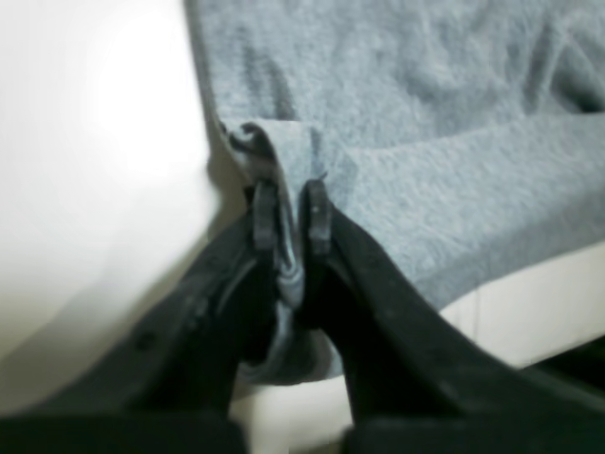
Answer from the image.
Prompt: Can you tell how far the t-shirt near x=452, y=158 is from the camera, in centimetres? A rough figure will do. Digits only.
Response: 18

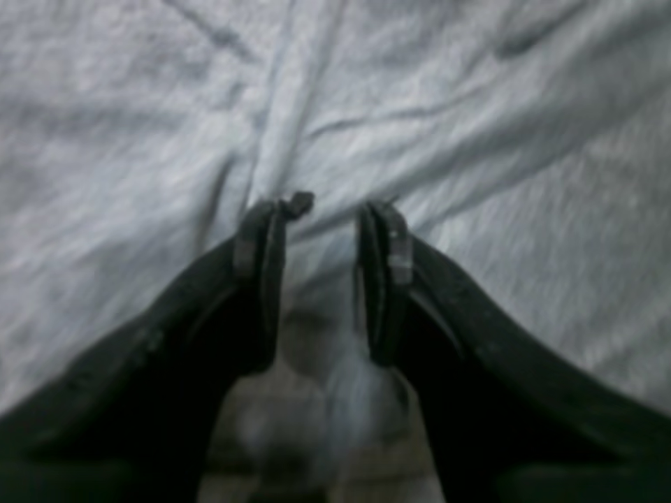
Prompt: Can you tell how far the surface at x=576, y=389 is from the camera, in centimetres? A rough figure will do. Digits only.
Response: 5

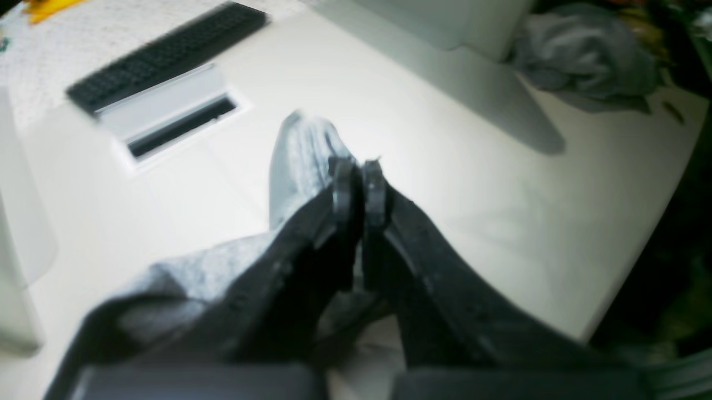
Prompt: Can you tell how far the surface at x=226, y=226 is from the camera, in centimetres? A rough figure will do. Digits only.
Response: 46

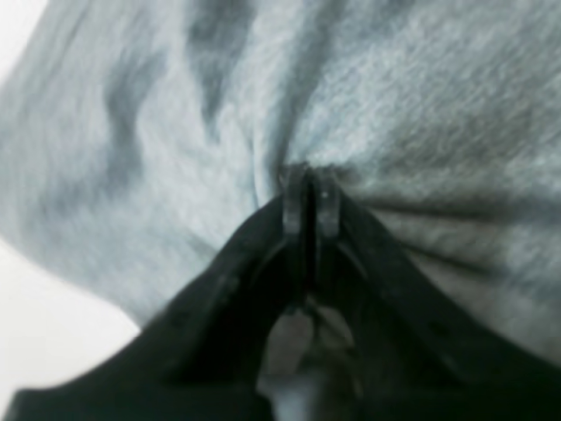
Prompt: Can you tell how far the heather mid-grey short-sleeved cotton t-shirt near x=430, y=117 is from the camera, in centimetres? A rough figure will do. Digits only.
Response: 9

